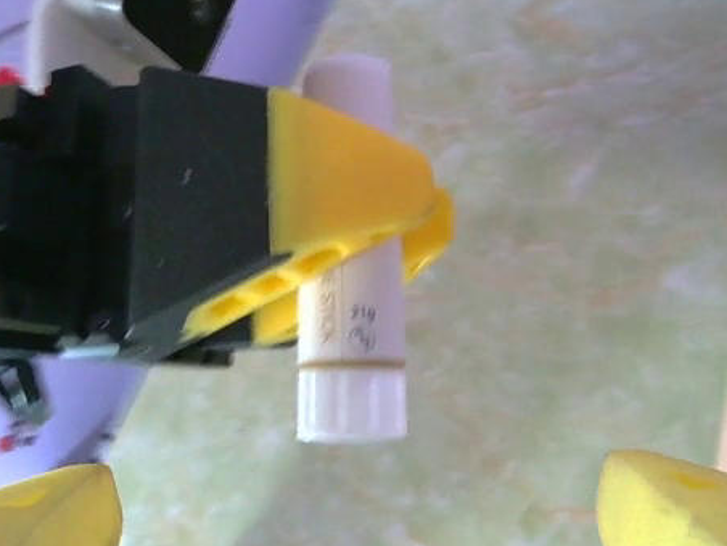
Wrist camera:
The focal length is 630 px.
the white stick seen at (348, 337) z-depth - 13.7 cm
foreground pick, the spot at pixel (354, 95) vs the spot at pixel (396, 13) - the spot at pixel (354, 95)
depth reading for the spot at pixel (663, 493) - 7.8 cm
the spot at pixel (409, 52) depth from viewpoint - 58.9 cm
distance between the spot at pixel (396, 13) and the spot at pixel (126, 406) - 50.9 cm
estimated 3D distance, the spot at pixel (600, 319) to the white stick seen at (348, 337) - 27.6 cm
